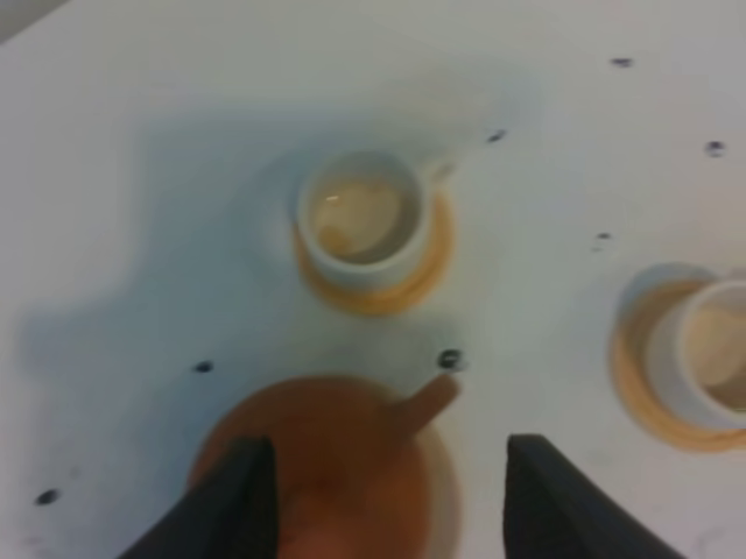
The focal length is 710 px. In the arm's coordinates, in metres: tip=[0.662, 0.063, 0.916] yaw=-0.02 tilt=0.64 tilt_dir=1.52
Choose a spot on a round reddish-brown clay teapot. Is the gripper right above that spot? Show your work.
Round reddish-brown clay teapot: at (353, 486)
Spot straight below the gripper: (380, 455)
Gap right in the picture: about -0.009 m
Gap up in the picture: about -0.009 m
Picture right, in the arm's axes = (cos(yaw), sin(yaw)) = (cos(-0.02), sin(-0.02)) = (1.000, -0.020)
Picture up, in the arm's axes = (-sin(yaw), cos(yaw)) = (0.020, 1.000)
Move = gap right * picture right + gap up * picture up = -0.009 * (1.000, -0.020) + (-0.009) * (0.020, 1.000) = (-0.009, -0.009) m
New position = tip + move = (0.662, 0.063) + (-0.009, -0.009) = (0.653, 0.054) m
Length of the move = sqrt((-0.009)^2 + (-0.009)^2) = 0.013 m
Lined up (within 0.02 m)? 0.013 < 0.02, so yes
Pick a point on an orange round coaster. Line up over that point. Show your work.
Orange round coaster: at (633, 331)
Spot straight below the gripper: (380, 455)
Gap right in the picture: about 0.110 m
Gap up in the picture: about 0.051 m
Picture right, in the arm's axes = (cos(yaw), sin(yaw)) = (cos(-0.02), sin(-0.02)) = (1.000, -0.020)
Picture up, in the arm's axes = (-sin(yaw), cos(yaw)) = (0.020, 1.000)
Move = gap right * picture right + gap up * picture up = 0.110 * (1.000, -0.020) + 0.051 * (0.020, 1.000) = (0.111, 0.049) m
New position = tip + move = (0.662, 0.063) + (0.111, 0.049) = (0.773, 0.112) m
Length of the move = sqrt(0.111^2 + 0.049^2) = 0.121 m
Lined up before moving (within 0.02 m)? 0.121 >= 0.02, so no
